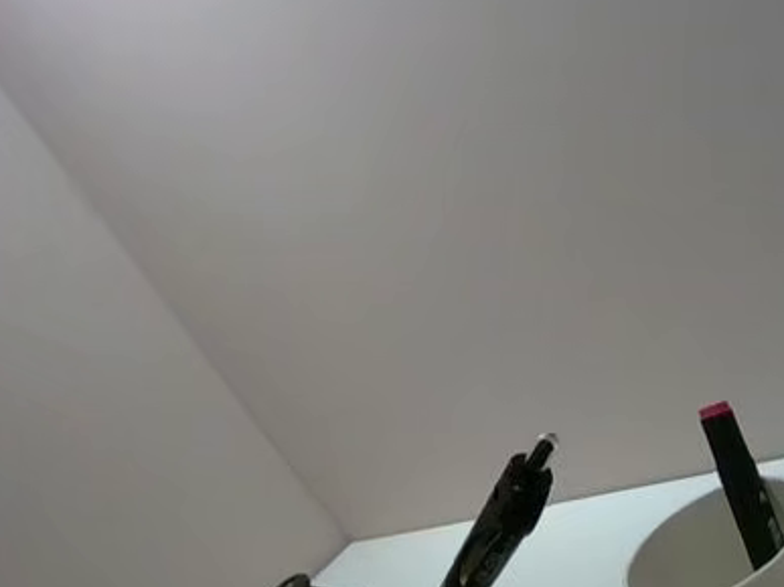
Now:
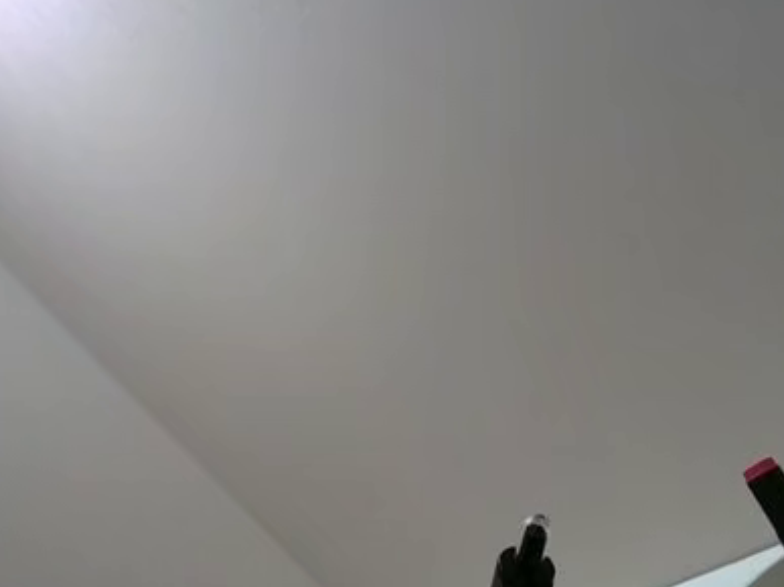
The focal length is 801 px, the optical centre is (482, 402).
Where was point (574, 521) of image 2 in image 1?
[523, 419]
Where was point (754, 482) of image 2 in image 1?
[708, 420]
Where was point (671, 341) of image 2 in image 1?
[650, 270]
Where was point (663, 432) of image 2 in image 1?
[624, 353]
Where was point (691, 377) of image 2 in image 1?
[661, 308]
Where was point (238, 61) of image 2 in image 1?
out of view
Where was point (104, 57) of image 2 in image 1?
out of view
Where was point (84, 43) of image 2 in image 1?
out of view
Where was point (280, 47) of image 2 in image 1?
out of view
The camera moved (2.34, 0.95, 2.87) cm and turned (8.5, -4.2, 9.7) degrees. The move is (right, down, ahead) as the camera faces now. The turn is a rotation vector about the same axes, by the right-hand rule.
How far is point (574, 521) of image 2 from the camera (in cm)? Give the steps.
Same point in image 1: (523, 419)
Lens distortion: small
Corrected for the turn = (523, 419) rotated by (-8.5, 4.2, -9.7) degrees = (596, 527)
Disparity in x = 596 - 574 = 22 px
Pixels from centre = 596 - 482 = 114 px
Depth = (focal length * move right - pixels from centre * move ahead) / disparity = (801 * 2.34 - 114 * 2.87) / 22 = (1874.34 - 327.18) / 22 = 1547.16 / 22 = 70.3 cm
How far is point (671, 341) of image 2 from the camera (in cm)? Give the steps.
Same point in image 1: (650, 270)
Lens distortion: small
Corrected for the turn = (650, 270) rotated by (-8.5, 4.2, -9.7) degrees = (694, 357)
Disparity in x = 694 - 671 = 23 px
Pixels from centre = 694 - 482 = 212 px
Depth = (focal length * move right - pixels from centre * move ahead) / disparity = (801 * 2.34 - 212 * 2.87) / 23 = (1874.34 - 608.44) / 23 = 1265.9 / 23 = 55.0 cm
